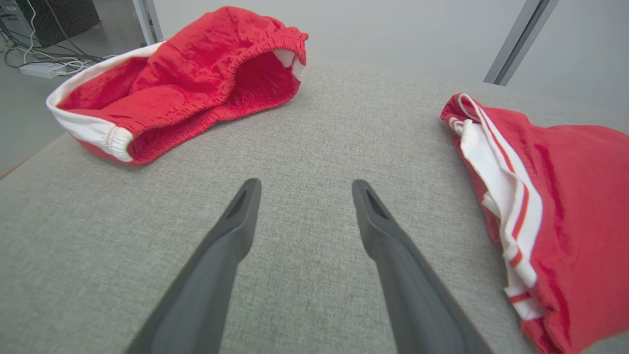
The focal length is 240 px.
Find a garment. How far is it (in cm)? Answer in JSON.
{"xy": [206, 77], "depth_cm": 24.4}
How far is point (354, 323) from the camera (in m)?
0.125
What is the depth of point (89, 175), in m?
0.185
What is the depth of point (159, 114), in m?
0.205
